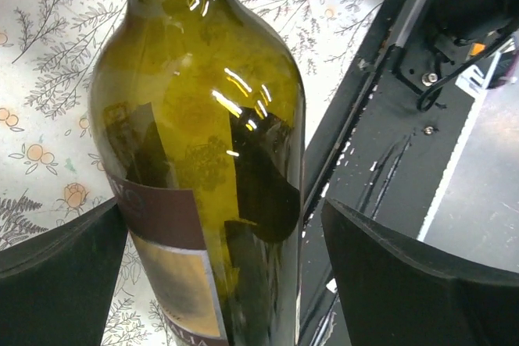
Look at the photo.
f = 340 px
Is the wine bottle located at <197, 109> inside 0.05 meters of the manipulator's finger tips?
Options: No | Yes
No
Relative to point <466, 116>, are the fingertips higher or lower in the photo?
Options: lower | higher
lower
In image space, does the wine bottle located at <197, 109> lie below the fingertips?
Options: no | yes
no
